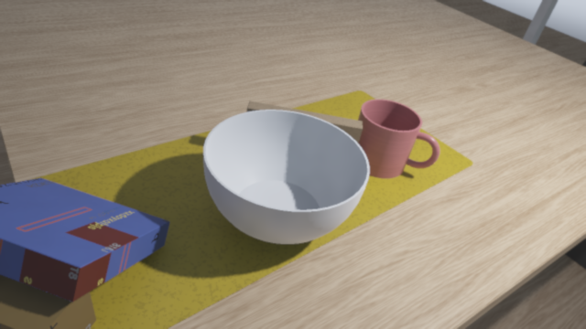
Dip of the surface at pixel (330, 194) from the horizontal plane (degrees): 51°
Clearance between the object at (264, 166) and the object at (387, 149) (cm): 6.6 centimetres
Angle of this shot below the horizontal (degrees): 37°
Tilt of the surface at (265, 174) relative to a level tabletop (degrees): 44°
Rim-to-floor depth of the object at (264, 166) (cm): 8.3 centimetres
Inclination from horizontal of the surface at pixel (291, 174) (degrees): 45°
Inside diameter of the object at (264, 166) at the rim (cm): 17.4 centimetres
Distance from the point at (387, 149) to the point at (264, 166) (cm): 16.7 centimetres
